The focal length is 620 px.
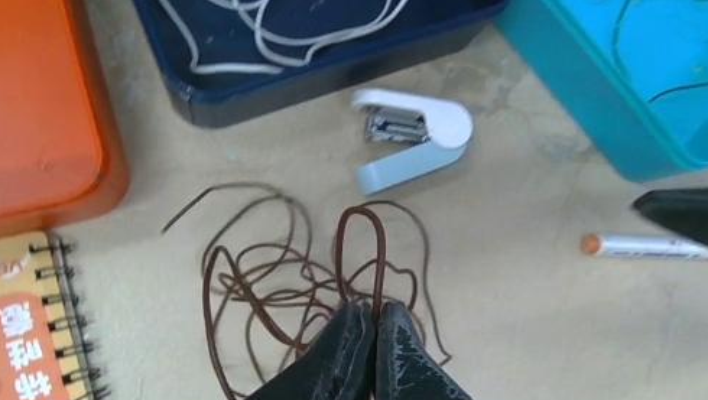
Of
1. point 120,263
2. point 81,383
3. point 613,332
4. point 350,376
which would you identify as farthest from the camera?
point 613,332

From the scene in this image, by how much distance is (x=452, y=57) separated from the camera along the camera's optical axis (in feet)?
1.214

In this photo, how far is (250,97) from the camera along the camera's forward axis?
0.299m

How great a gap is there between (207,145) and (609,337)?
261 mm

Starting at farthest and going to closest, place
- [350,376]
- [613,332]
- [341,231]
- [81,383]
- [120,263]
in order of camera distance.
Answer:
[613,332], [341,231], [120,263], [81,383], [350,376]

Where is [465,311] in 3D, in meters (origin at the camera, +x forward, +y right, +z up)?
(0.352, 0.065, -0.064)

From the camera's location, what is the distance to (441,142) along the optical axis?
1.093 feet

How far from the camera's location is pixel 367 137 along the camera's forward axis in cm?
34.0

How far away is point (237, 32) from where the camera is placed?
0.343 metres

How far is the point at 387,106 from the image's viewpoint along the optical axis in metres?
0.331

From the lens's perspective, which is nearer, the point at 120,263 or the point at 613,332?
the point at 120,263

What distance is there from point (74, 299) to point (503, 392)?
0.765 feet

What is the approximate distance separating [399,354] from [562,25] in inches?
10.89

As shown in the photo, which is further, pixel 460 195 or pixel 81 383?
pixel 460 195

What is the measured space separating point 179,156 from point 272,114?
53mm

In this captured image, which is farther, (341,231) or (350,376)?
(341,231)

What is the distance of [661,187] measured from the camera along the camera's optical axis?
15.32 inches

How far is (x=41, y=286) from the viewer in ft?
0.990

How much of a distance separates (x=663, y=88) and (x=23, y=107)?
375mm

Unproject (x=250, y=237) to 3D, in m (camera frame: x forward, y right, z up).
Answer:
(0.335, -0.054, -0.020)

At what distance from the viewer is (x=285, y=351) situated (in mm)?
331

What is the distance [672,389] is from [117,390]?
1.059ft

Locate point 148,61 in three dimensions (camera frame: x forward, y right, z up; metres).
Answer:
(0.336, -0.107, 0.073)
